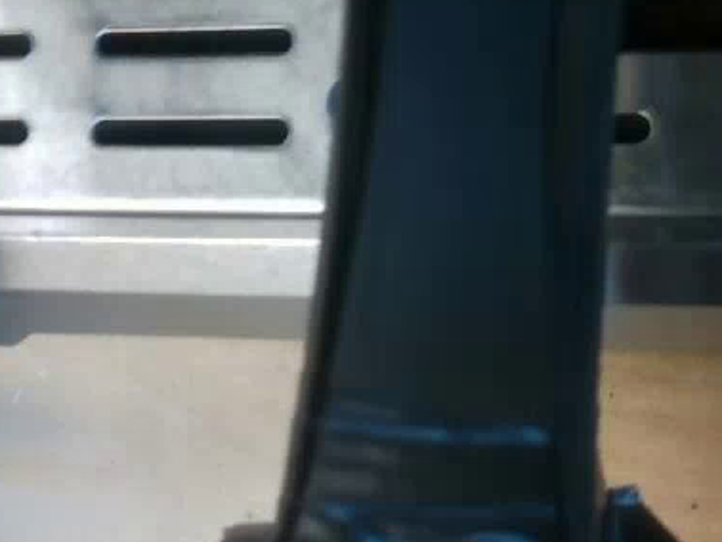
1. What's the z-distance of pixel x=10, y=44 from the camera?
The camera is separated from pixel x=10, y=44 by 22.2cm.
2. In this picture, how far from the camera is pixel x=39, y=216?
Pixel x=39, y=216 lies at roughly 21.7cm from the camera.
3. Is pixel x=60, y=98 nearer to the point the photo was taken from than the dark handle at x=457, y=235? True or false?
false
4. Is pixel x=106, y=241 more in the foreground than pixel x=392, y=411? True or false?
false
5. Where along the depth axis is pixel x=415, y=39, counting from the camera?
Pixel x=415, y=39 appears at a camera distance of 10.3cm.
